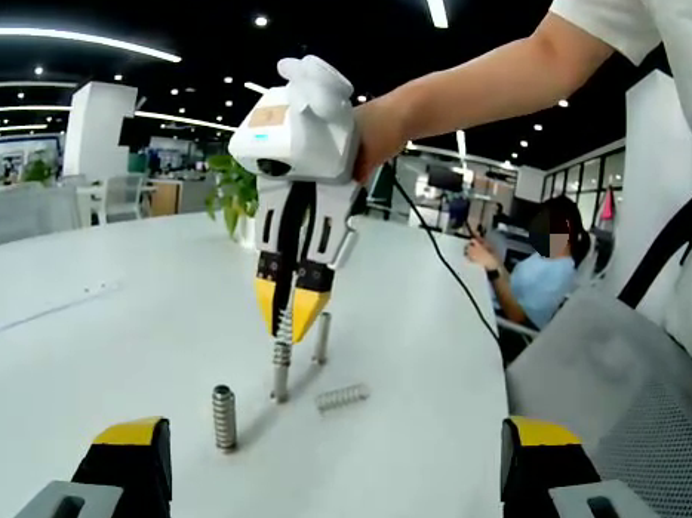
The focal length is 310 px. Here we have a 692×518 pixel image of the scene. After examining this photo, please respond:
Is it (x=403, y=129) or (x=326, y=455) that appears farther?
(x=403, y=129)

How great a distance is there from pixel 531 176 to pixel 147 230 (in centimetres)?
685.6

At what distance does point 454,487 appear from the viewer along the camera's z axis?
7.14 inches

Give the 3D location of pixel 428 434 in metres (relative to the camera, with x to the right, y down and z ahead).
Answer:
(0.076, 0.154, 0.242)

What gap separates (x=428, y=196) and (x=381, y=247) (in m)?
4.499

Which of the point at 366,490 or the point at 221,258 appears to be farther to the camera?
the point at 221,258

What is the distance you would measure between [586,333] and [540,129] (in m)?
5.790

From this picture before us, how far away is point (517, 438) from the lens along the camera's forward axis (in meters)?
0.080

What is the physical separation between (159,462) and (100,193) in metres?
3.120

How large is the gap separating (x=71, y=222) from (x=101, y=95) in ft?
17.603

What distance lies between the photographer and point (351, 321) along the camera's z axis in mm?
452

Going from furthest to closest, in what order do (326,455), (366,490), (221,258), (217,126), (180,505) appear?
(217,126) > (221,258) > (326,455) > (366,490) > (180,505)

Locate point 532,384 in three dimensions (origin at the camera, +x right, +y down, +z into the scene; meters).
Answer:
(0.223, 0.141, 0.302)

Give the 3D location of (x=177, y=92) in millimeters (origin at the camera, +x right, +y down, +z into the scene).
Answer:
(-3185, -3336, 4847)

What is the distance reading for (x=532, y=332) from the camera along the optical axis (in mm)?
965

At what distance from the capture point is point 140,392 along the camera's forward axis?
218 millimetres

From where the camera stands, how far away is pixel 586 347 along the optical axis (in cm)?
25.5

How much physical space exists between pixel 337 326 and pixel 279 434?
0.222m

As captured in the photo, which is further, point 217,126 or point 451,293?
point 217,126

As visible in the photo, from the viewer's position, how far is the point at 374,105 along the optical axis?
9.01 inches

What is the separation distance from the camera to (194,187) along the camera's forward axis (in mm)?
4470

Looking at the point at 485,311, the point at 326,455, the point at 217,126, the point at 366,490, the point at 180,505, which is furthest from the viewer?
the point at 217,126

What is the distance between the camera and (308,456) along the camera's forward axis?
200 mm
